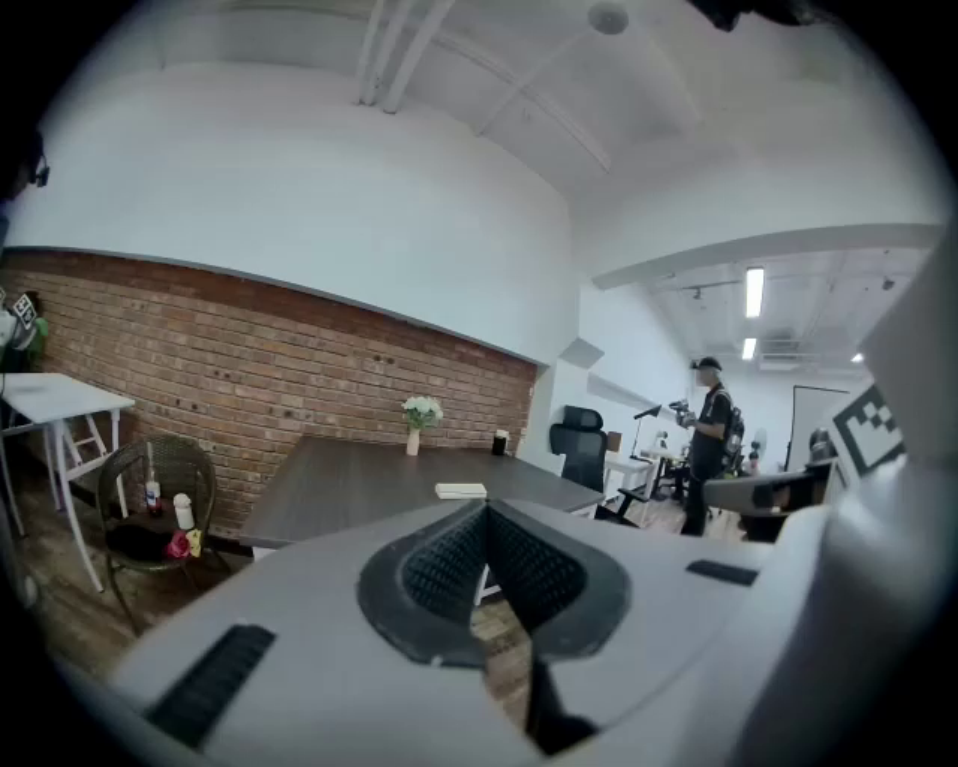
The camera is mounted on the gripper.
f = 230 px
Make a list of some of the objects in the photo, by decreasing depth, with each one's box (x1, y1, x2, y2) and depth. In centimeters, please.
black office chair: [656, 461, 686, 500]; 308.8 cm
white folding table: [603, 451, 653, 500]; 159.1 cm
black office chair: [549, 406, 635, 526]; 155.0 cm
white book: [436, 482, 486, 499]; 67.2 cm

